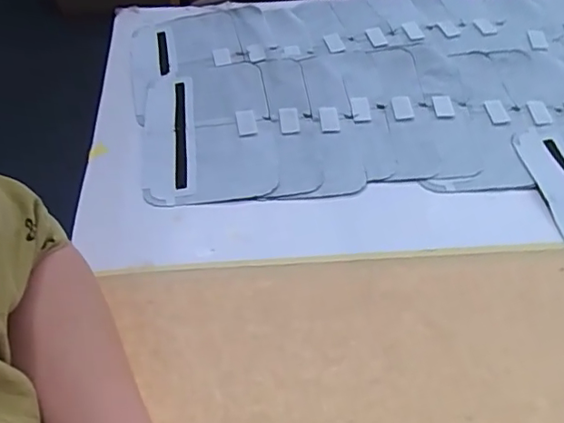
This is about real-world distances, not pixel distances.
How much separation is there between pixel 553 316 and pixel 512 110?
0.245 meters

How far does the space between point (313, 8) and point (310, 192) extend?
1.068 ft

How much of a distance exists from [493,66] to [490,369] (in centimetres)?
38.4

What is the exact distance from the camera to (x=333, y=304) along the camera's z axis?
0.438 meters

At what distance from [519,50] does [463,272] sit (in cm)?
34.4

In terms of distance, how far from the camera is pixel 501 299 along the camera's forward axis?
0.447 m

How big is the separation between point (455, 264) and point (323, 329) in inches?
5.05

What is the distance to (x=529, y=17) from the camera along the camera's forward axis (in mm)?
720

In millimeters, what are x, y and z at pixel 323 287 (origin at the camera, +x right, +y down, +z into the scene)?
(34, 62, 447)

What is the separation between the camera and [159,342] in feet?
1.354

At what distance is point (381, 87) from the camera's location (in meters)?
0.601

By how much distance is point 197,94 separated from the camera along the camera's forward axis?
0.586 meters

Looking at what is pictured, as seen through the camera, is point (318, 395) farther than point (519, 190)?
No

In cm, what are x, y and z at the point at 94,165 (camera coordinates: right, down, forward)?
(-19.0, -4.6, 53.9)

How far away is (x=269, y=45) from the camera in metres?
0.648

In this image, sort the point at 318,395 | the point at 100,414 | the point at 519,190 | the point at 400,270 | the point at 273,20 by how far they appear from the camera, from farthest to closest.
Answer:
the point at 273,20 > the point at 519,190 > the point at 400,270 > the point at 318,395 > the point at 100,414

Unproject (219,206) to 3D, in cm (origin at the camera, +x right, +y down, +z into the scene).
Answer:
(-5.8, -0.5, 49.9)

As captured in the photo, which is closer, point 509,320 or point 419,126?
point 509,320

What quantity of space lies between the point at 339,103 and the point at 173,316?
0.945 ft

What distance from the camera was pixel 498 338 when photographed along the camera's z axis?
16.65 inches

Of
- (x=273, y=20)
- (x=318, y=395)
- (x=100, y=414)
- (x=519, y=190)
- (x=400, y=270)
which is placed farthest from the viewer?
(x=273, y=20)

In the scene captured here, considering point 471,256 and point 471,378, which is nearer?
point 471,378

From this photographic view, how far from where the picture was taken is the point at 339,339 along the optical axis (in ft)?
1.383
